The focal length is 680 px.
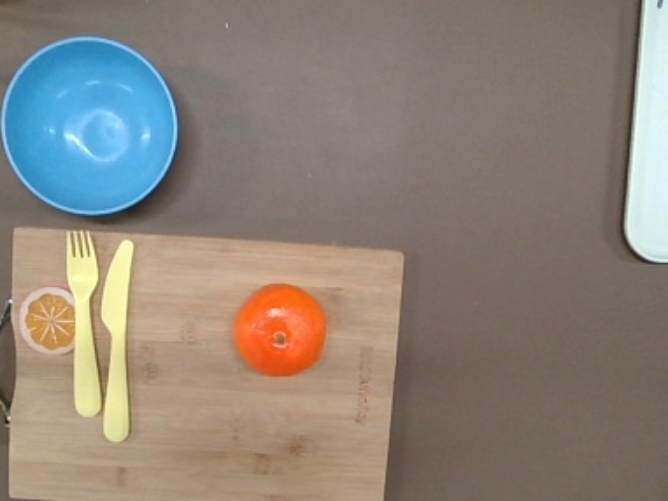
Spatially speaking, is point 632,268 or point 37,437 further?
point 632,268

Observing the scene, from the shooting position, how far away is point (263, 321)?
52.2 centimetres

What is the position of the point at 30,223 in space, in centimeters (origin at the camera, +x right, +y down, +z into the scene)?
(-26.0, -2.3, 56.8)

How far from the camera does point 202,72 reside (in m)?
0.58

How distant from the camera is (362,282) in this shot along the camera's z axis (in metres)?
0.58

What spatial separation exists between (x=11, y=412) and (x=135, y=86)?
297 mm

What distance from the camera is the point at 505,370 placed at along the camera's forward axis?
24.15 inches

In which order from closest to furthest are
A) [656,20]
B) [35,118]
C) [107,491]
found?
1. [35,118]
2. [107,491]
3. [656,20]

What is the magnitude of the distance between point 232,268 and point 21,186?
193 mm

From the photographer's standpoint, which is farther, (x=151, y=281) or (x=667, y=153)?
(x=667, y=153)

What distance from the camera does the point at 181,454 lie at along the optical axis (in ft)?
1.89

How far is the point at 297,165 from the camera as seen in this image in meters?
0.59

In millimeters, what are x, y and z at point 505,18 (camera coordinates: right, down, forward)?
(146, -198, 598)

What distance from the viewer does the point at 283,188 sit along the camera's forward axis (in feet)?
1.93

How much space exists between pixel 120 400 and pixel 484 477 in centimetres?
33.3

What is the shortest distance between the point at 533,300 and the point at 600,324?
6.6 cm

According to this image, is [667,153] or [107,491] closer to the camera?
[107,491]

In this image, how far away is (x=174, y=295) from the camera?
1.866 ft

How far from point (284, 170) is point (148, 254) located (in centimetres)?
13.7

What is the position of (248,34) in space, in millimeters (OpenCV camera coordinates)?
(-73, -182, 579)

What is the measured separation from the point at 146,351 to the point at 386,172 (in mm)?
257

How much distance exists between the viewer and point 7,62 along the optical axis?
0.56m

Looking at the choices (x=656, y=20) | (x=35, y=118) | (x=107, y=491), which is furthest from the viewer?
(x=656, y=20)
